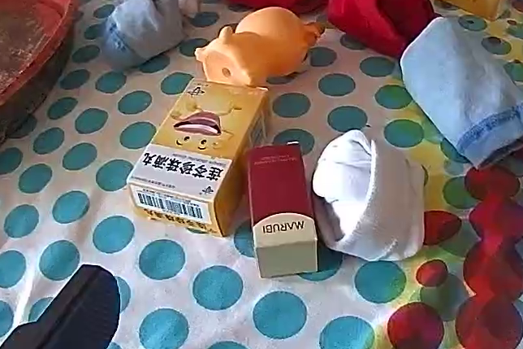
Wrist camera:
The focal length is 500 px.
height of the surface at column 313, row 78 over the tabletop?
0.0 cm.
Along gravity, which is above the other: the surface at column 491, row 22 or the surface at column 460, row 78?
The surface at column 460, row 78.
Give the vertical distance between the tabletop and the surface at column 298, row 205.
2.8 cm.
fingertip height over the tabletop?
9.6 cm.
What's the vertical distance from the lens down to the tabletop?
21.3 cm.
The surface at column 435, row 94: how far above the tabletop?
2.0 cm.
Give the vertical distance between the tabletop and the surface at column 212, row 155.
2.9 cm.
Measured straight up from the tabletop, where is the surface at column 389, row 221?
3.0 cm.
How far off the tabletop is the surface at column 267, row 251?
2.2 cm.
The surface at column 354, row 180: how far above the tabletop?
4.1 cm.
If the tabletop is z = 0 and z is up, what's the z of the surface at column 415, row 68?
2.3 cm.
